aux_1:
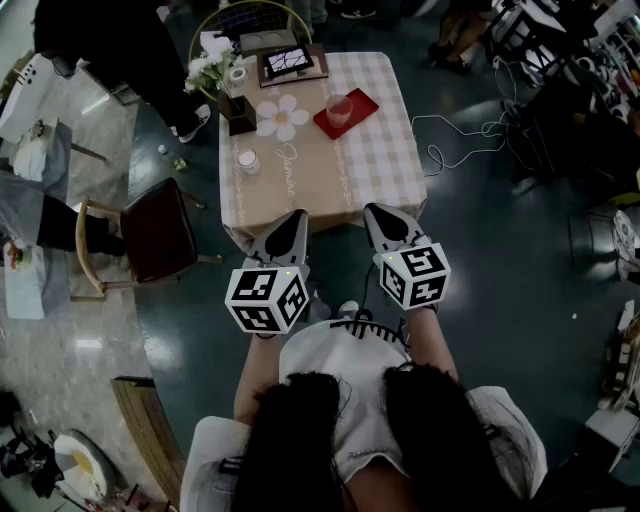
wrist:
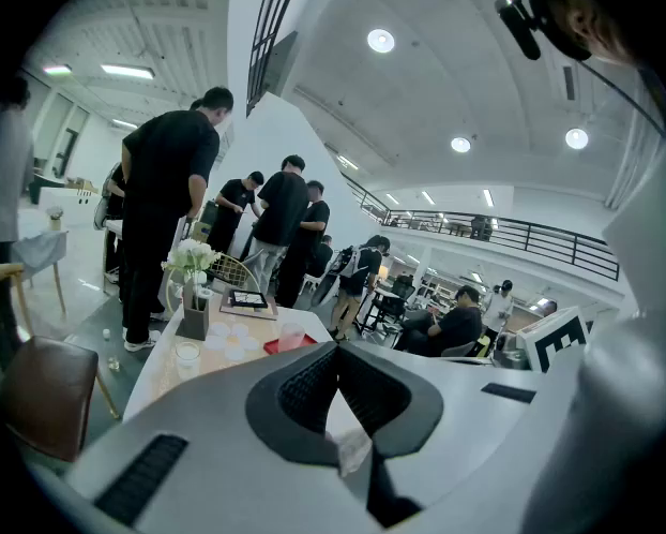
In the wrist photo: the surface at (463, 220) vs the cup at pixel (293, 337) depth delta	3.63 m
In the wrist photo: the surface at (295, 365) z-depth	0.08 m
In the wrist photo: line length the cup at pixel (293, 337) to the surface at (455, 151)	5.28 m
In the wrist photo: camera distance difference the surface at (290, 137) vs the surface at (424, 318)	1.11 m
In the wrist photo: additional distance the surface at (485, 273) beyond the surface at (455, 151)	0.66 m
